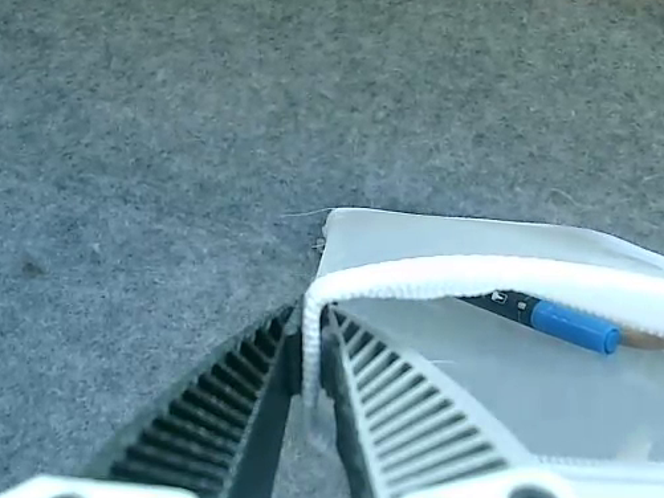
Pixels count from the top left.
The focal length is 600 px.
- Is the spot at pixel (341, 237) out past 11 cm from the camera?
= Yes.
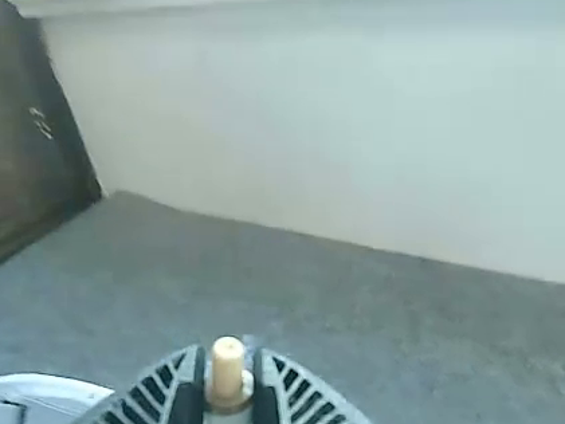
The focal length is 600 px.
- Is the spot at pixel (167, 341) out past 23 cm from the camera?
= Yes.
